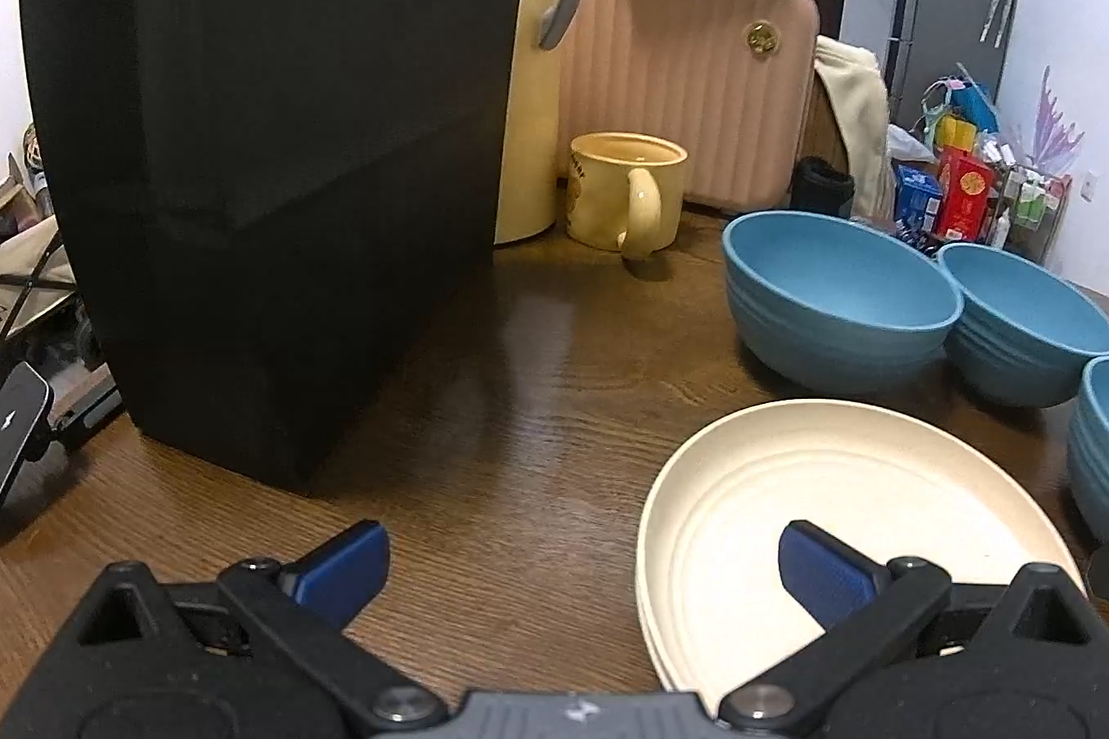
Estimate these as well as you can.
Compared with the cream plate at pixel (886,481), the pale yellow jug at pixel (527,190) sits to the left in the photo.
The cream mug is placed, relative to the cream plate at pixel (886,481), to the left in this shot.
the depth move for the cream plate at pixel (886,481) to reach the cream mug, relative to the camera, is farther
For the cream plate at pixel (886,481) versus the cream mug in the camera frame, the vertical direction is down.
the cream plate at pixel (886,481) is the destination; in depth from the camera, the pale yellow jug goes closer
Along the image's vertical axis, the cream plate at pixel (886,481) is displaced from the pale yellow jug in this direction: down.
